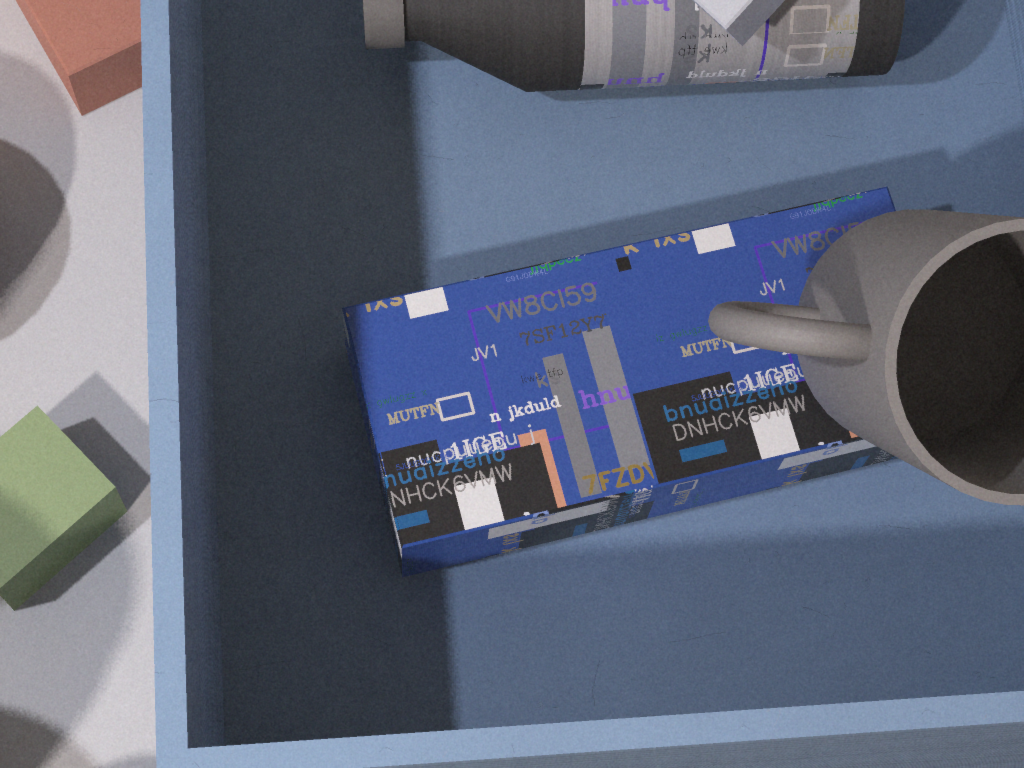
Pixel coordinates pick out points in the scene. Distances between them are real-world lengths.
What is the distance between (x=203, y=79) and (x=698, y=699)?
269 mm

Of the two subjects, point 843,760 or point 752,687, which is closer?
point 843,760

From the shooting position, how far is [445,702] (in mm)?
646

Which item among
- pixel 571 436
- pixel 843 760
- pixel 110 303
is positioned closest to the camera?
pixel 843 760

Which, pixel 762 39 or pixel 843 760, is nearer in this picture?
pixel 843 760

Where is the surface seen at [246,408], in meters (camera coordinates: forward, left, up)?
(0.674, 0.087, -0.008)

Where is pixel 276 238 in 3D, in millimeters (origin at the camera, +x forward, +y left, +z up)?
(694, 79, 49)

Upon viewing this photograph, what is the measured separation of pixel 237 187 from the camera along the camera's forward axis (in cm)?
69.9

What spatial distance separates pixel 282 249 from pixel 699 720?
244mm

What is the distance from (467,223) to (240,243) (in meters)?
0.077

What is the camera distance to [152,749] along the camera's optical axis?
0.640 m

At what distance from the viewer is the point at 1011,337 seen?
636 mm

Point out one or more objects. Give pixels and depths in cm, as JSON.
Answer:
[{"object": "mug", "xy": [936, 349], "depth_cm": 63.5}]

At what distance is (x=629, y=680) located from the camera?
0.651m

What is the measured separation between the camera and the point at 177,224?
578 millimetres

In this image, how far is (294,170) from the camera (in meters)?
0.702

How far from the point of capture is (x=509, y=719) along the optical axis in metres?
0.645

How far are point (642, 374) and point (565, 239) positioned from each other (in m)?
0.075
